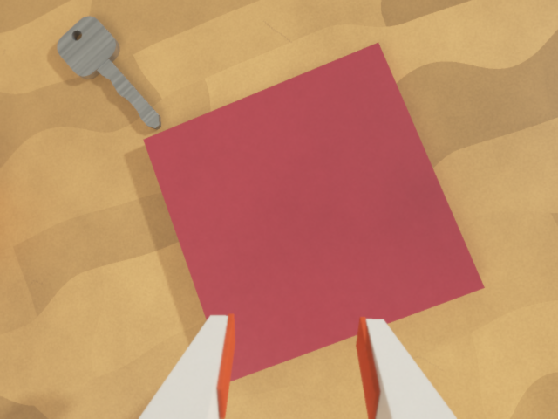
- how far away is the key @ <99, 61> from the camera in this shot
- roughly 17.0 centimeters
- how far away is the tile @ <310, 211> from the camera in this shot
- roughly 15.4 centimeters
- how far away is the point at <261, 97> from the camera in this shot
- roughly 15.9 centimeters
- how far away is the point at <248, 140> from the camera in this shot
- roughly 15.8 centimeters
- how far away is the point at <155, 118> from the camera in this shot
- roughly 16.6 centimeters
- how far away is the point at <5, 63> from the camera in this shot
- roughly 17.8 centimeters
